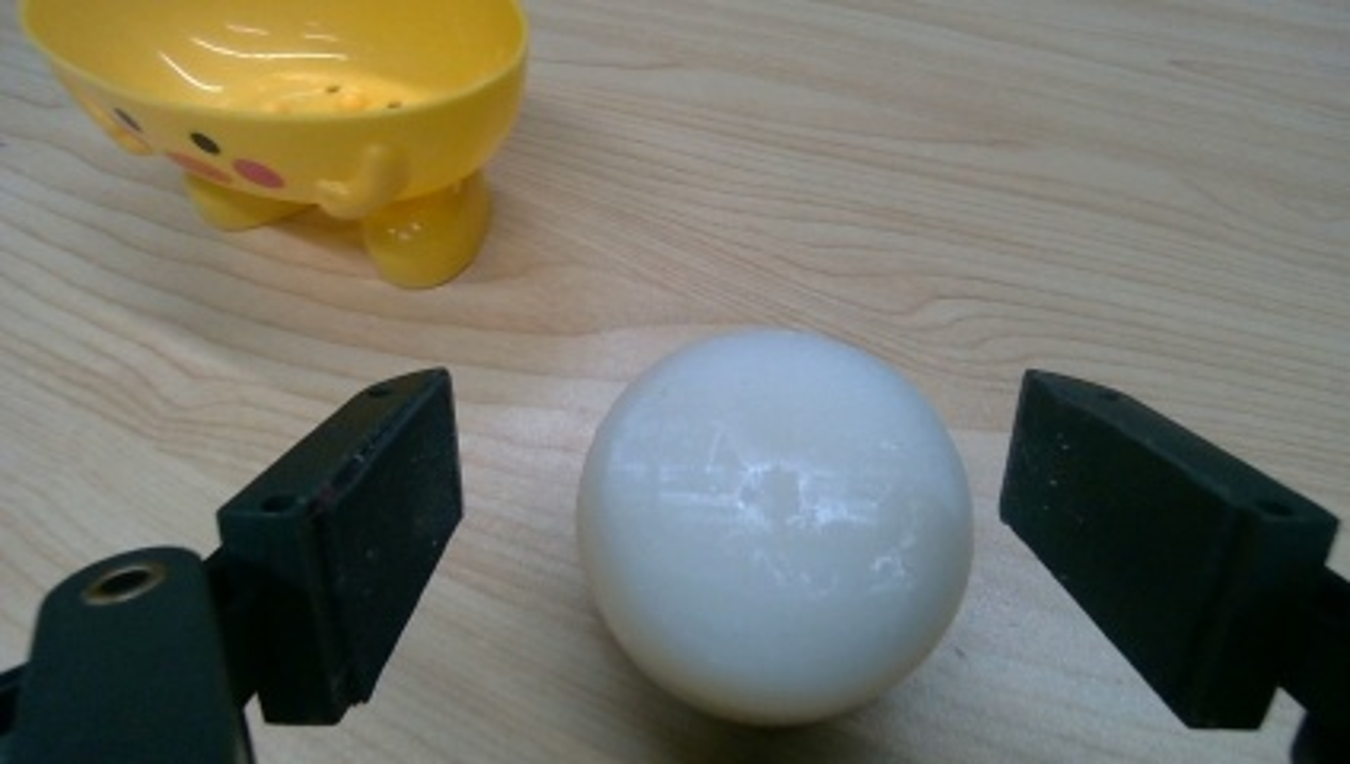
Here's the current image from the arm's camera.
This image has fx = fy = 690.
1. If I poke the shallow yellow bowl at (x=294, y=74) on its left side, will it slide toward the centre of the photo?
Yes.
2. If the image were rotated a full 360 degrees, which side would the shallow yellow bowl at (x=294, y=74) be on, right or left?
Left.
